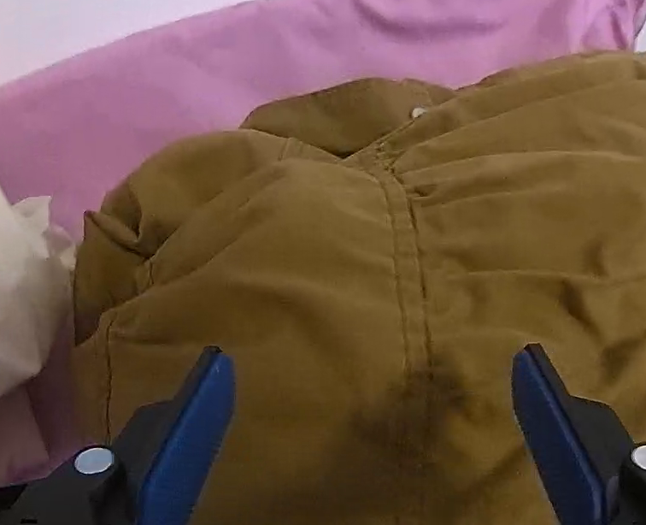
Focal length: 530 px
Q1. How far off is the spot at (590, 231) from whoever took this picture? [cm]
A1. Close to 16.2 cm.

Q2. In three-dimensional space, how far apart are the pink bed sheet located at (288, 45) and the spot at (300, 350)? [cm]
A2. My estimate is 26.5 cm.

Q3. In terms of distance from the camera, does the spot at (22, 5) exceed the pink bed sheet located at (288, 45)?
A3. Nope.

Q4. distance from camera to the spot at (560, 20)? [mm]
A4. It's roughly 402 mm from the lens.

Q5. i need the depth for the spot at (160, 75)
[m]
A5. It's about 0.322 m away.

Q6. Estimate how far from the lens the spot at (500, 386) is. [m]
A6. I'd estimate 0.138 m.

